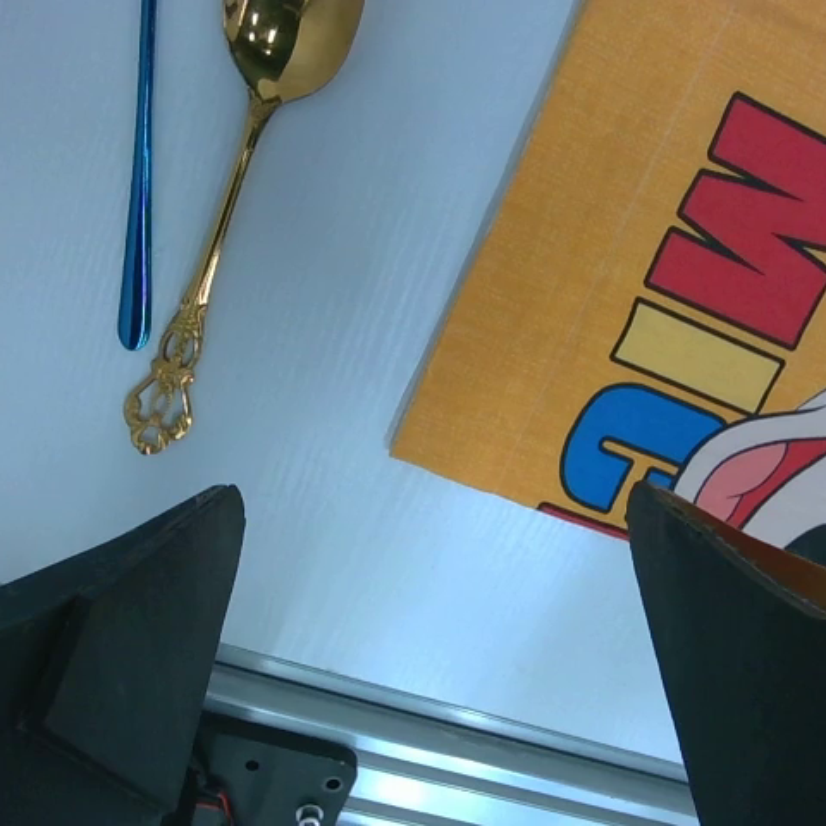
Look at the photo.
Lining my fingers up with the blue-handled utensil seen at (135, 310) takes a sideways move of 11.1 centimeters left.
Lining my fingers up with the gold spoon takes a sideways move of 4.7 centimeters left.
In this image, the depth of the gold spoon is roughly 21.2 centimeters.
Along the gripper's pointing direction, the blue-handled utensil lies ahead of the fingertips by 10.7 centimeters.
